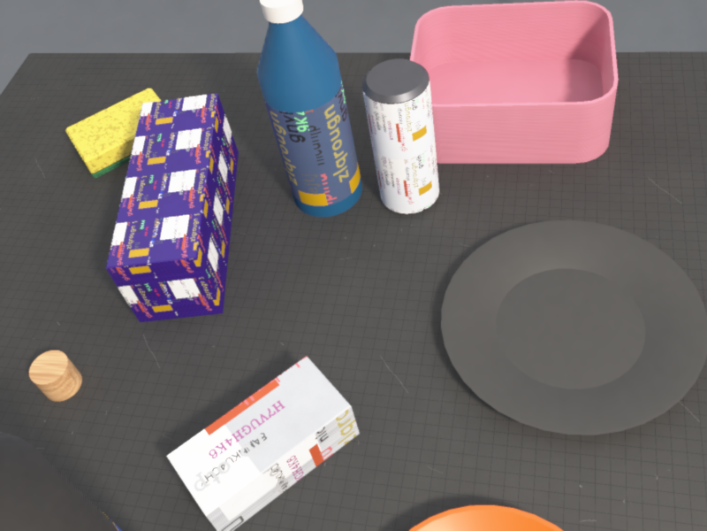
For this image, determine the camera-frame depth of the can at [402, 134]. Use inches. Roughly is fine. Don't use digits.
twenty-four inches

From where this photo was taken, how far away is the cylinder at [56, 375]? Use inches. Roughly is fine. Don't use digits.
twenty-four inches

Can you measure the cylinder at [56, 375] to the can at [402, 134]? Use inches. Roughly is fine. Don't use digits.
thirteen inches

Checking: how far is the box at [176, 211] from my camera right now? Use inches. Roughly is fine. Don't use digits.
twenty-five inches

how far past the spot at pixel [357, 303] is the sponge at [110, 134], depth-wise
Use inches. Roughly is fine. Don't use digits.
six inches

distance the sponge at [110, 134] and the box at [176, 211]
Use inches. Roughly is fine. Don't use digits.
eight inches

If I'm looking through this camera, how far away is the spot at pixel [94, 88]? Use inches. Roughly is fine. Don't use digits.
thirty-five inches

